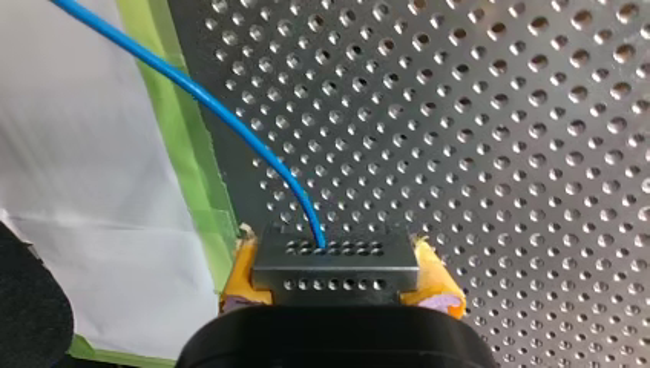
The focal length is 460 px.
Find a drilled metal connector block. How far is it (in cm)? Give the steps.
Pixel: (357, 272)
Opposite edges: (253, 265), (417, 267)
Size in the image = sqrt((417 - 253)^2 + (267 - 265)^2) = 164 px
Physical size: about 3.9 cm
Depth = focal length * physical size / size in the image = 460 * 3.9 / 164 = 10.9 cm
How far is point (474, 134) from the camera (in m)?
0.282
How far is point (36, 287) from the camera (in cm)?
56.1
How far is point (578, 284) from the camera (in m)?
0.317
